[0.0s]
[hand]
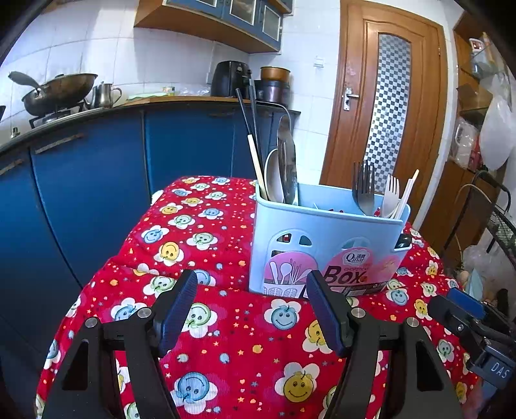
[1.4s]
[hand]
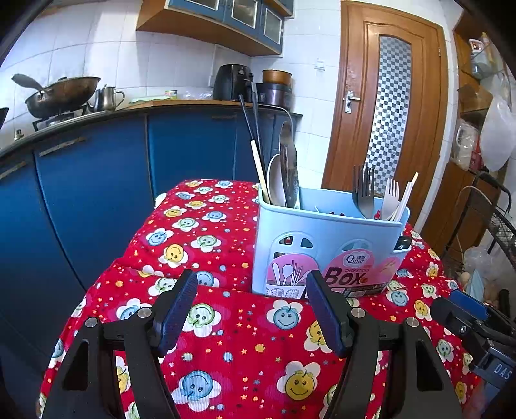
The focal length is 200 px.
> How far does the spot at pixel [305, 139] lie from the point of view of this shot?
About 1.486 m
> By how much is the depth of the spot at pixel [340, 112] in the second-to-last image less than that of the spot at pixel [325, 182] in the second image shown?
0.308 m
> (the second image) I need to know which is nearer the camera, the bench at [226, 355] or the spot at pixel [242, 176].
The bench at [226, 355]
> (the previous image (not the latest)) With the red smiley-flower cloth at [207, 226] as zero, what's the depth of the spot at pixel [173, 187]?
About 0.109 m
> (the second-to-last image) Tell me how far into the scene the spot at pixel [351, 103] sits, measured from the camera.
About 1.136 m
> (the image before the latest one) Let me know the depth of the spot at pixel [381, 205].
About 0.215 m
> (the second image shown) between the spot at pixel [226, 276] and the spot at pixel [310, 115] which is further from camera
The spot at pixel [310, 115]
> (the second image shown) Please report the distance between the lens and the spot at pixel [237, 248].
About 0.279 m
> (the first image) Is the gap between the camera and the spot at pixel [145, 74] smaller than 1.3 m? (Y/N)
Y
